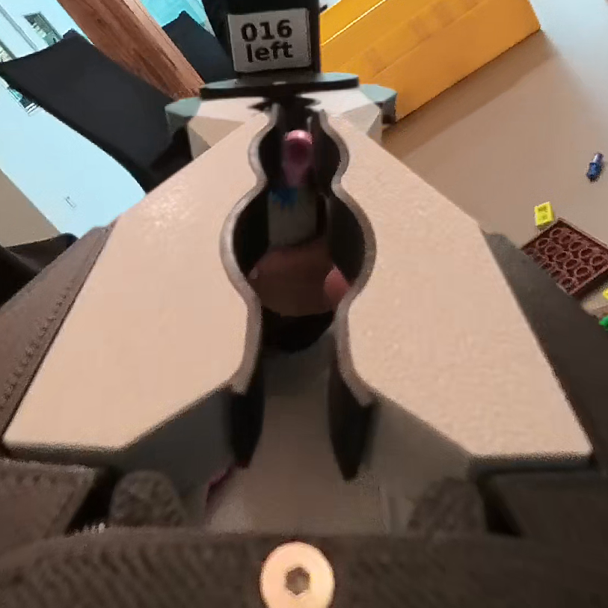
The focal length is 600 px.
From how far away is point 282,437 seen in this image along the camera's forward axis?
1.050 ft

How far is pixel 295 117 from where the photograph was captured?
0.694 feet

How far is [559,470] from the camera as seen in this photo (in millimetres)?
69

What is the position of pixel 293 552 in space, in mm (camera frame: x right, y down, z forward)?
(-1, 20, 59)

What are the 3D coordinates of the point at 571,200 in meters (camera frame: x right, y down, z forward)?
(0.137, -0.057, 0.302)

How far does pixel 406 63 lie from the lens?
50.0cm

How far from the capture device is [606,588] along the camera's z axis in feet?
0.186

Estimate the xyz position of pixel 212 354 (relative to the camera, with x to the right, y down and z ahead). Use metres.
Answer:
(-0.011, 0.005, 0.077)

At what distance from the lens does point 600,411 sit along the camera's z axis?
0.073 m

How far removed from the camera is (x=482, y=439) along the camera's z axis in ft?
0.230

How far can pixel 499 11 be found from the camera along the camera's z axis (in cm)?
47.1

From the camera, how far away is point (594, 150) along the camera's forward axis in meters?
0.317
